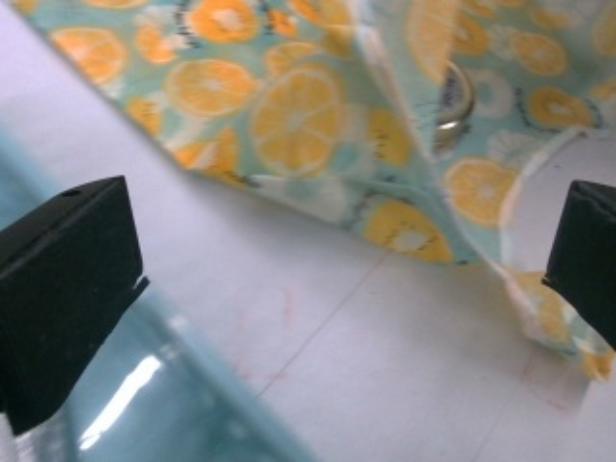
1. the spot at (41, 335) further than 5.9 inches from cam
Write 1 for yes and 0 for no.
0
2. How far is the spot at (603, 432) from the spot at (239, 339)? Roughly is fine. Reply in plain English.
The actual distance between the spot at (603, 432) and the spot at (239, 339) is close to 7 inches.
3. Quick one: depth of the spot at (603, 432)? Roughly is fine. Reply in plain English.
Relative to the camera, the spot at (603, 432) sits at a depth of 8 inches.
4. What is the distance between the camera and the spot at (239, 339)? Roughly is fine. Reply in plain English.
The spot at (239, 339) appears at a camera distance of 8 inches.
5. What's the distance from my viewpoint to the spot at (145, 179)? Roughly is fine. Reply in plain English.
Measured from the camera, the spot at (145, 179) is 9 inches away.
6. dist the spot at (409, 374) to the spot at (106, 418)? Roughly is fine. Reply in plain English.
A string stretched from the spot at (409, 374) to the spot at (106, 418) would measure 5 inches.
